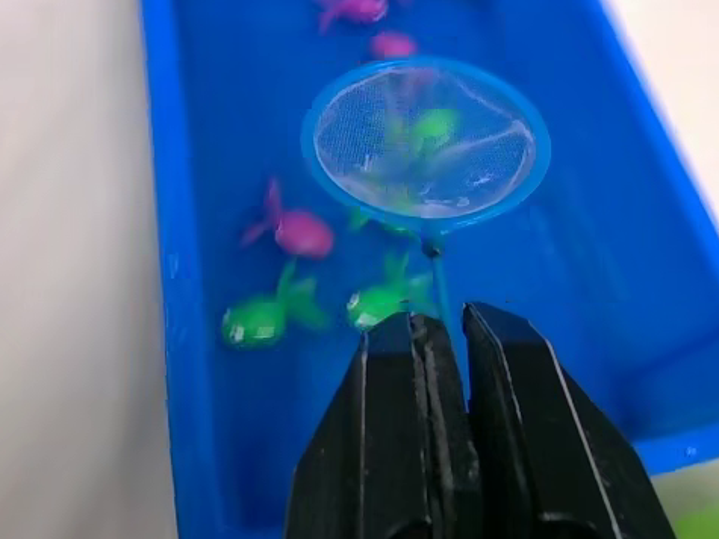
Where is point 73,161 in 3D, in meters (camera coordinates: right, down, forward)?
(-0.121, -0.046, 0.262)

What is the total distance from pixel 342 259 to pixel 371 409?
0.175m

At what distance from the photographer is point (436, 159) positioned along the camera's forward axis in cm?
18.5

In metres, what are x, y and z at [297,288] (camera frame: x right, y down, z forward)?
(-0.023, 0.007, 0.230)

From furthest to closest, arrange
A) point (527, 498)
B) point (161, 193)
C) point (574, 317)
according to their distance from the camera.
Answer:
point (574, 317)
point (161, 193)
point (527, 498)

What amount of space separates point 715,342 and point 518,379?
0.176 meters

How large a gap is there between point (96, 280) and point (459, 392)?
206 mm

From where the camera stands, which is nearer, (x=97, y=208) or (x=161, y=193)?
(x=161, y=193)

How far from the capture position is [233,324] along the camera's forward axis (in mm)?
220

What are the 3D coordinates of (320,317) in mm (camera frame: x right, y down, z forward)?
(-15, 18, 228)

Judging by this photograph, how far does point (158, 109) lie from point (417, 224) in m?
0.089

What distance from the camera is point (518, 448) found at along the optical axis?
0.060 m

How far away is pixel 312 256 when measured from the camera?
233 millimetres

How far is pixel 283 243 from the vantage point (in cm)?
23.1

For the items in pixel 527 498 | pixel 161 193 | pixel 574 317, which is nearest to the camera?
pixel 527 498

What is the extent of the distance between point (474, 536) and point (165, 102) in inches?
6.75

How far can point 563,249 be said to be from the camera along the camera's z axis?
10.43 inches

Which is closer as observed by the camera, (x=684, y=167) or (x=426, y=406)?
(x=426, y=406)

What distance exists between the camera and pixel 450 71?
193mm

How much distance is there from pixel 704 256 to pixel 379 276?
12.2 cm

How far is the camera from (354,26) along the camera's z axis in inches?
11.85

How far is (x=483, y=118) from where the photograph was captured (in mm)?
188

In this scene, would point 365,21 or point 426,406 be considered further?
point 365,21
